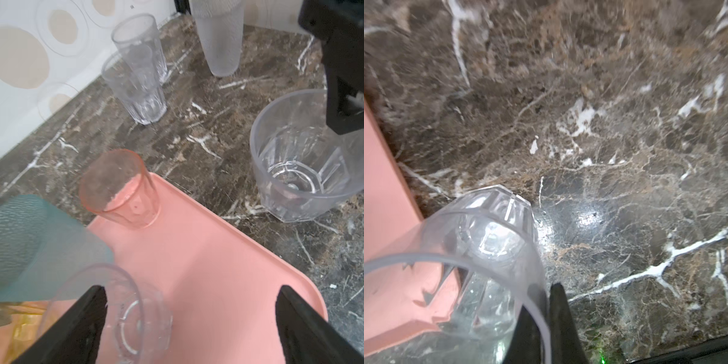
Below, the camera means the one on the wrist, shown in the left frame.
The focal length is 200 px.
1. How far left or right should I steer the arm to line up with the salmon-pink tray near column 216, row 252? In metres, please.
right: 0.031 metres
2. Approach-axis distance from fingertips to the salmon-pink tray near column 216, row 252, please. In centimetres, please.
11.1 centimetres
